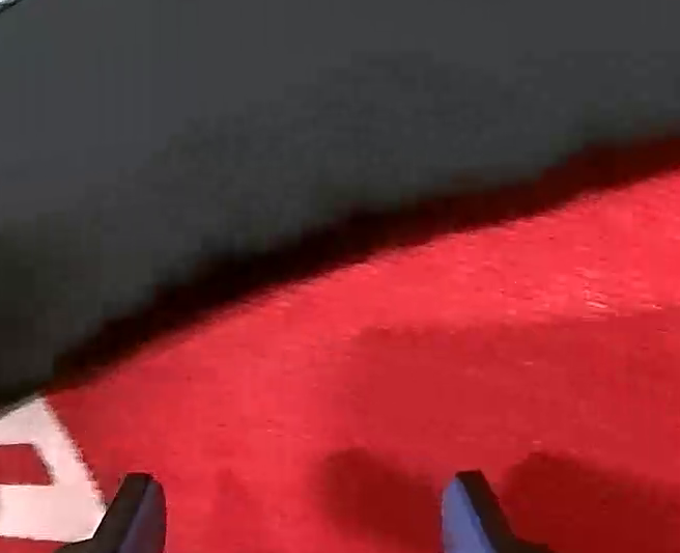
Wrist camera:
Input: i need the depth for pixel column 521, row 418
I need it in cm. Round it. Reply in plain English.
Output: Its depth is about 13cm.
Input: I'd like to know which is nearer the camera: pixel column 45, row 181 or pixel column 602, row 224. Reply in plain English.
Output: That would be pixel column 602, row 224.
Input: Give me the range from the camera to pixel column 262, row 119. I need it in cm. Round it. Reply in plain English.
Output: I'd estimate 15cm.
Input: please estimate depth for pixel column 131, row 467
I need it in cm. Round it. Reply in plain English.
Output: Its depth is about 16cm.
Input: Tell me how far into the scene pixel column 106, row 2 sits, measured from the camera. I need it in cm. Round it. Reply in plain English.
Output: 18cm, roughly.
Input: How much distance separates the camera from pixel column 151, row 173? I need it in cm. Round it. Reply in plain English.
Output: I'd say 16cm.
